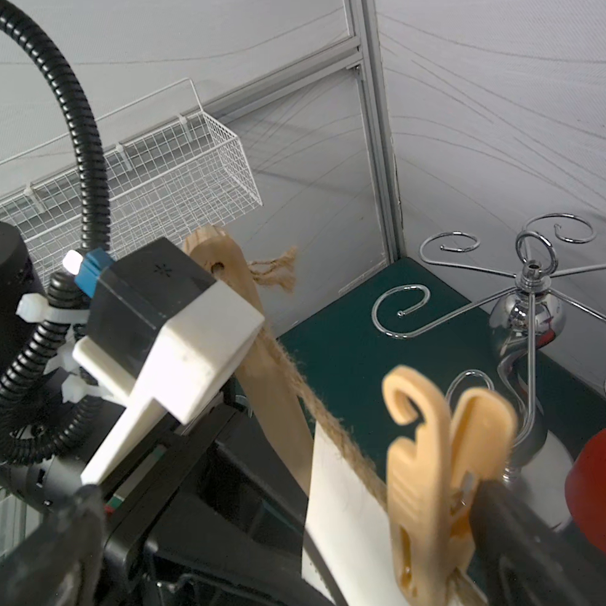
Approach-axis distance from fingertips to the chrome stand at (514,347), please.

22.1 centimetres

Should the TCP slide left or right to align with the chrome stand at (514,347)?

right

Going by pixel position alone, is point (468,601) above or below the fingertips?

below

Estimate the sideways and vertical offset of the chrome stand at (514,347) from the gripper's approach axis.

18.9 centimetres right; 11.7 centimetres down

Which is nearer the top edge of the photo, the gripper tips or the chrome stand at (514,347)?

the chrome stand at (514,347)

